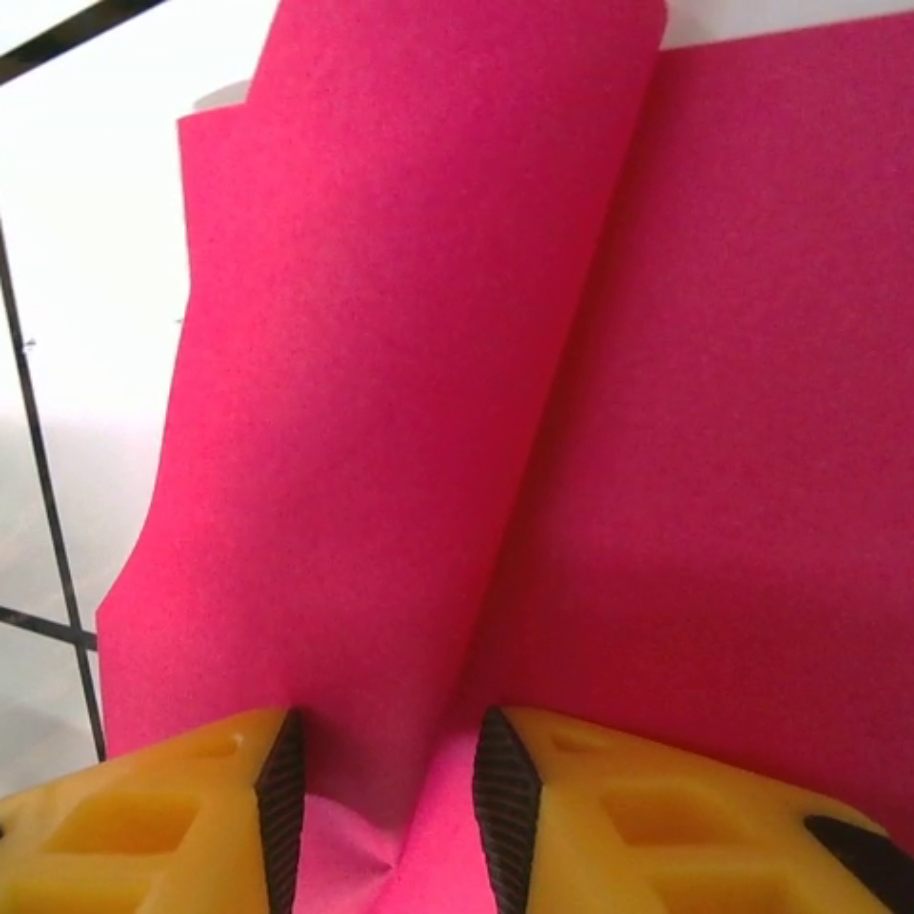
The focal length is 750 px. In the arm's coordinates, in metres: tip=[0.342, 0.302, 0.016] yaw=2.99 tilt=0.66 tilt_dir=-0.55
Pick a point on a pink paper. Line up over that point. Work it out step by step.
Pink paper: at (739, 576)
Spot straight below the gripper: (398, 742)
Offset right in the image ≈ 0.035 m
Offset up in the image ≈ 0.027 m
Image right, in the arm's axes = (cos(yaw), sin(yaw)) = (cos(2.99), sin(2.99)) = (-0.989, 0.151)
Image up, in the arm's axes = (-sin(yaw), cos(yaw)) = (-0.151, -0.989)
Move = offset right × image right + offset up × image up = 0.035 × (-0.989, 0.151) + 0.027 × (-0.151, -0.989) = (-0.039, -0.021) m
Goal = tip + move = (0.342, 0.302) + (-0.039, -0.021) = (0.303, 0.281) m
Distance to move = √((-0.039)² + (-0.021)²) = 0.044 m
Lined up already (within 0.02 m)? 0.044 ≥ 0.02, so no
